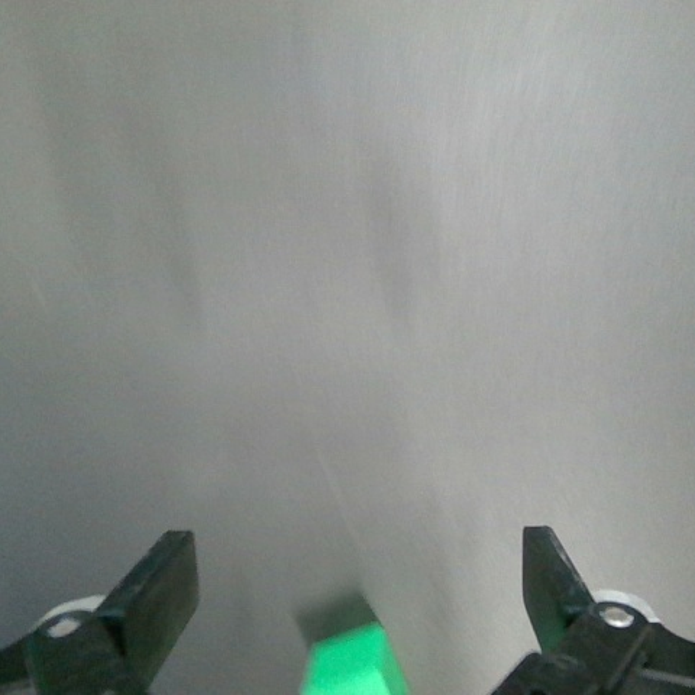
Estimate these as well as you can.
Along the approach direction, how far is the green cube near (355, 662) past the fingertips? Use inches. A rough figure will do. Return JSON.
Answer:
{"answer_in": 3}
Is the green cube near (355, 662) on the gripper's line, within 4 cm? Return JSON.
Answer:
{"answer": false}
